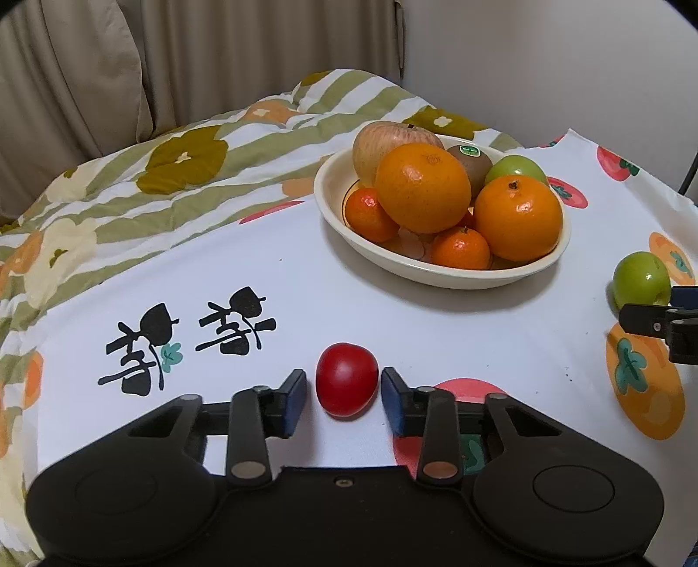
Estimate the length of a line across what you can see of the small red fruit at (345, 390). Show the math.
Physical size ≈ 3.7 cm
Endpoints: (344, 419), (349, 343)
Size in pixels = √((349 - 344)² + (419 - 343)²) = 76 px
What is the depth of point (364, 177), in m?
0.235
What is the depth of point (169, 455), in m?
0.061
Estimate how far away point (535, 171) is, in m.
0.206
